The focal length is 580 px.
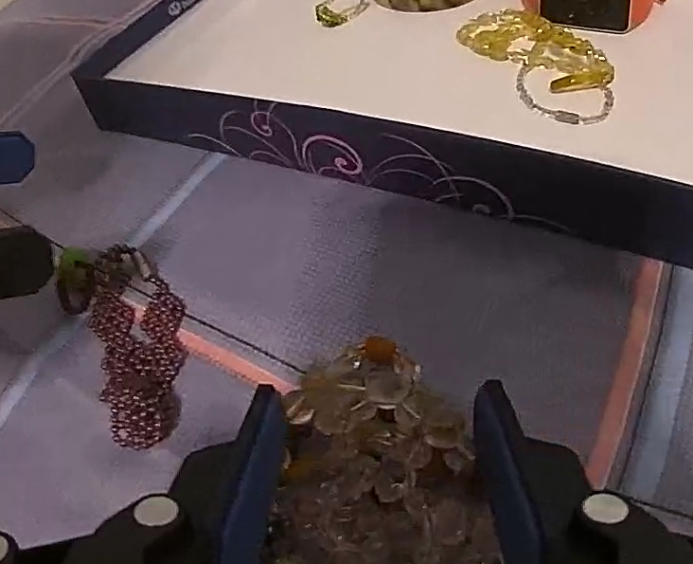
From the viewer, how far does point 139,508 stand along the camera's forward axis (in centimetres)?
8.1

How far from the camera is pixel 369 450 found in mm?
126

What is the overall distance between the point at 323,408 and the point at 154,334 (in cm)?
6.7

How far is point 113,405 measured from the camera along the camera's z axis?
15.9 centimetres

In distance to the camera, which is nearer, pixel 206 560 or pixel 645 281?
pixel 206 560

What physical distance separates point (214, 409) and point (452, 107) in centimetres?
13.8

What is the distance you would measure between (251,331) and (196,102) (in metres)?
0.093

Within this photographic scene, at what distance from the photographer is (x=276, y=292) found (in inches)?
6.85

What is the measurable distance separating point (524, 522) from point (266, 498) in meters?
0.045

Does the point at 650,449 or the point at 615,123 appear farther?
the point at 615,123

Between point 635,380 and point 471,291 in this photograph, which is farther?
point 471,291

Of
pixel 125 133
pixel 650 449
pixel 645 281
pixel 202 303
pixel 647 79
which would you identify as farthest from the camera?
pixel 125 133

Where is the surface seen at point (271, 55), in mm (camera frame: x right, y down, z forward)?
(-37, -108, 264)

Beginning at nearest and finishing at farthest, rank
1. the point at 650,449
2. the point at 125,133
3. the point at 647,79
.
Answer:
1. the point at 650,449
2. the point at 647,79
3. the point at 125,133

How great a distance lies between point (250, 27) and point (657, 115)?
21.0cm

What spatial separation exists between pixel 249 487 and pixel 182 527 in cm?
1.6

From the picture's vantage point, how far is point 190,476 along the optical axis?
0.093 metres

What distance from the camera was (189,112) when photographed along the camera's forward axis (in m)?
0.211

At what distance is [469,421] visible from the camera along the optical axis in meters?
0.135

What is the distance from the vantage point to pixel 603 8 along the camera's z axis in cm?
21.6

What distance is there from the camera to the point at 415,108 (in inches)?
8.50

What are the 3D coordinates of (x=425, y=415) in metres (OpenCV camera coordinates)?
(0.017, 0.030, 0.127)

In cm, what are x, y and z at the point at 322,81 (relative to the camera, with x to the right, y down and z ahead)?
(-1.1, -8.6, 24.0)
